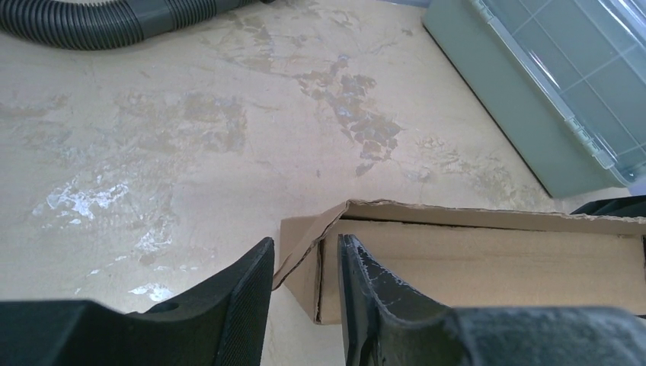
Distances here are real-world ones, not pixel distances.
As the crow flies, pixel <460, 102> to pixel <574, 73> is 16.0 cm.
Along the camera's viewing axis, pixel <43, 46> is 35.8 cm out.
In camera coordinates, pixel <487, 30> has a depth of 49.2 cm.
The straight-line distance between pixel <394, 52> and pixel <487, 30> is 14.2 cm.
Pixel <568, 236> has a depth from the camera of 23.6 cm.
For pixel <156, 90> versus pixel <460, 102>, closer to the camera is pixel <156, 90>.
